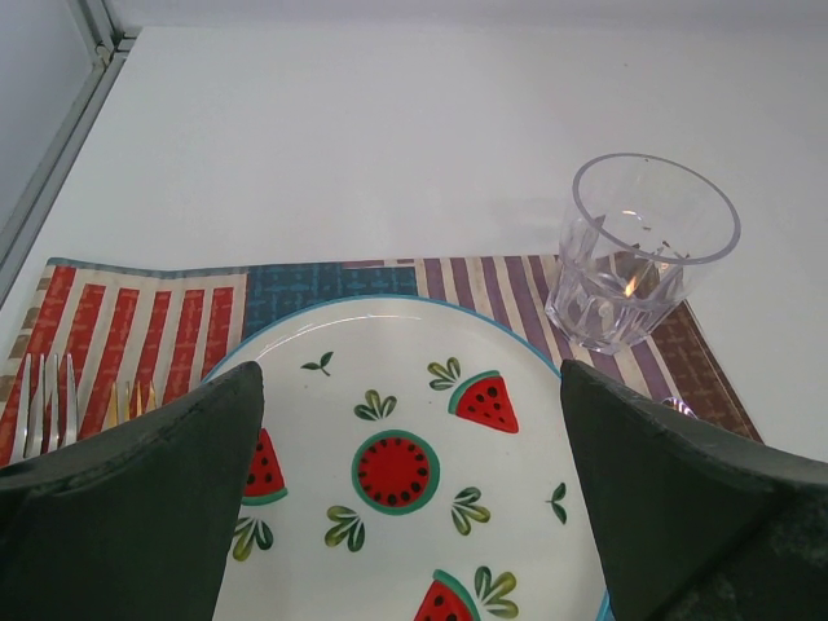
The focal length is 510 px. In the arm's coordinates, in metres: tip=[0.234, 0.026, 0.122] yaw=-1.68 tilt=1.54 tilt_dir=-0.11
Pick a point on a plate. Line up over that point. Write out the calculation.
Plate: at (412, 492)
Where the gripper would land: (399, 496)
Offset right in the image ≈ 0.006 m
Offset up in the image ≈ 0.003 m
Image right, in the arm's axes = (cos(yaw), sin(yaw)) = (cos(-1.68), sin(-1.68)) = (-0.109, -0.994)
Image up, in the arm's axes = (-sin(yaw), cos(yaw)) = (0.994, -0.109)
Move = offset right × image right + offset up × image up = 0.006 × (-0.109, -0.994) + 0.003 × (0.994, -0.109) = (0.002, -0.006) m
Target = tip + move = (0.234, 0.026) + (0.002, -0.006) = (0.236, 0.020) m
Length of the move = √(0.002² + (-0.006)²) = 0.006 m
Lined up before the move (within 0.02 m)? 0.006 < 0.02, so yes
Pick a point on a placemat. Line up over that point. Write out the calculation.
Placemat: at (142, 329)
Where the gripper would land: (399, 496)
Offset right in the image ≈ -0.150 m
Offset up in the image ≈ 0.095 m
Image right, in the arm's axes = (cos(yaw), sin(yaw)) = (cos(-1.68), sin(-1.68)) = (-0.109, -0.994)
Image up, in the arm's axes = (-sin(yaw), cos(yaw)) = (0.994, -0.109)
Move = offset right × image right + offset up × image up = -0.150 × (-0.109, -0.994) + 0.095 × (0.994, -0.109) = (0.111, 0.139) m
Target = tip + move = (0.234, 0.026) + (0.111, 0.139) = (0.345, 0.165) m
Length of the move = √(0.111² + 0.139²) = 0.178 m
Lined up before the move (within 0.02 m)? 0.178 ≥ 0.02, so no
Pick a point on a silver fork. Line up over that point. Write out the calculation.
Silver fork: at (30, 430)
Where the gripper would land: (399, 496)
Offset right in the image ≈ -0.179 m
Offset up in the image ≈ 0.029 m
Image right, in the arm's axes = (cos(yaw), sin(yaw)) = (cos(-1.68), sin(-1.68)) = (-0.109, -0.994)
Image up, in the arm's axes = (-sin(yaw), cos(yaw)) = (0.994, -0.109)
Move = offset right × image right + offset up × image up = -0.179 × (-0.109, -0.994) + 0.029 × (0.994, -0.109) = (0.048, 0.175) m
Target = tip + move = (0.234, 0.026) + (0.048, 0.175) = (0.282, 0.201) m
Length of the move = √(0.048² + 0.175²) = 0.181 m
Lined up before the move (within 0.02 m)? 0.181 ≥ 0.02, so no
